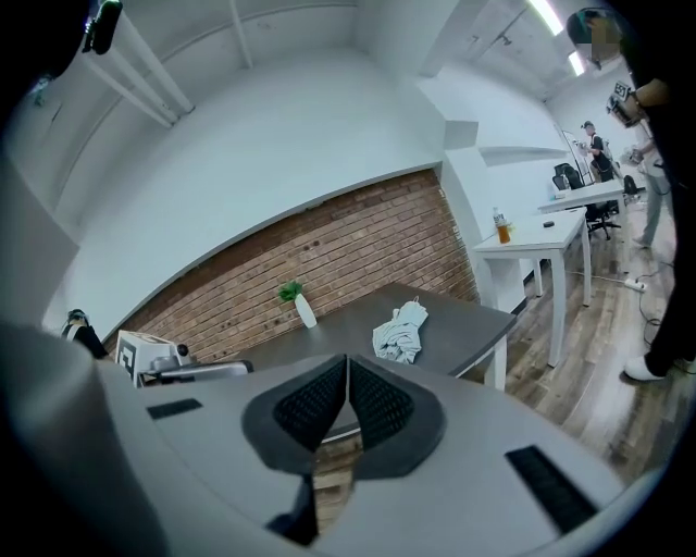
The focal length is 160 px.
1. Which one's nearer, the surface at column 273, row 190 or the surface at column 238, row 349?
It looks like the surface at column 273, row 190 is nearer.
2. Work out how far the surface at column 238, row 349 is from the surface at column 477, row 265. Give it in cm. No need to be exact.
194cm
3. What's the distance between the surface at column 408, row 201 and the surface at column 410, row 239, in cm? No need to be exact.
Approximately 28cm.
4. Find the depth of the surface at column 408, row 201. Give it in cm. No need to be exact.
It's roughly 110cm from the lens.
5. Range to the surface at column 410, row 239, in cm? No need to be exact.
111cm, roughly.
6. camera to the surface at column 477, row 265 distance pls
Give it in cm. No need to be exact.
111cm.
